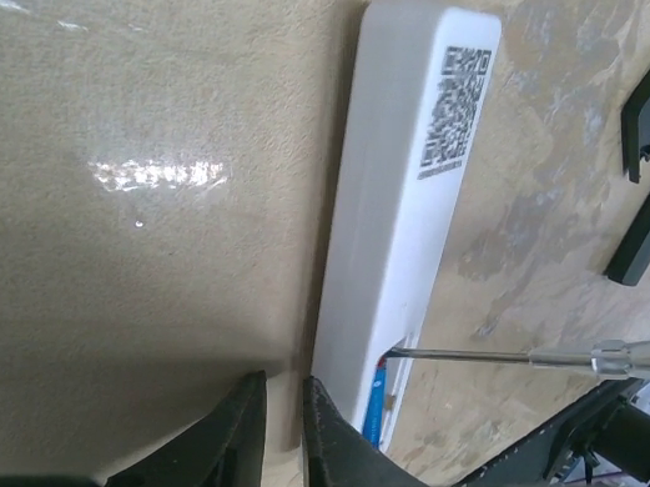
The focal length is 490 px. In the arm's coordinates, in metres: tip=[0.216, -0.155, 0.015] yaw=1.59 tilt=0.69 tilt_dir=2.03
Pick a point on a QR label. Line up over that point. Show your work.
QR label: pixel (464, 69)
Going straight down, the gripper lands at: (270, 371)
Error right in the picture ≈ 0.039 m
Error up in the picture ≈ 0.087 m
Picture right, in the arm's axes = (cos(yaw), sin(yaw)) = (cos(1.59), sin(1.59)) = (-0.019, 1.000)
Picture up, in the arm's axes = (-sin(yaw), cos(yaw)) = (-1.000, -0.019)
Move = error right * picture right + error up * picture up = 0.039 * (-0.019, 1.000) + 0.087 * (-1.000, -0.019) = (-0.088, 0.037) m
Target = tip + move = (0.216, -0.155) + (-0.088, 0.037) = (0.128, -0.118) m
Length of the move = sqrt((-0.088)^2 + 0.037^2) = 0.095 m
Lined up already (within 0.02 m)? 0.095 >= 0.02, so no
